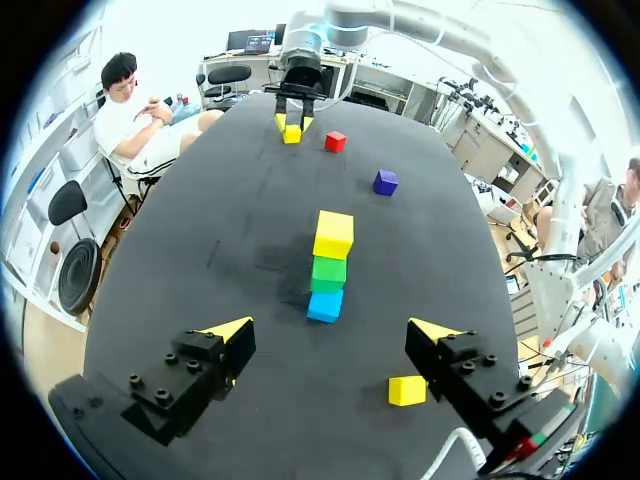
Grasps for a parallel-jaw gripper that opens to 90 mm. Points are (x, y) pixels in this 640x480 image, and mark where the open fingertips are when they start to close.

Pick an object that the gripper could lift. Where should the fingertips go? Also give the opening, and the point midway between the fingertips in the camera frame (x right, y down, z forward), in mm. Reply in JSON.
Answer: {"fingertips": [[370, 179], [397, 194]], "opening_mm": 52, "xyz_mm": [95, -102, 351]}

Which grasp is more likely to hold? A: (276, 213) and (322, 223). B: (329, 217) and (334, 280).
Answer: B

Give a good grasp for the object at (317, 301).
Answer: [[302, 255], [353, 263]]

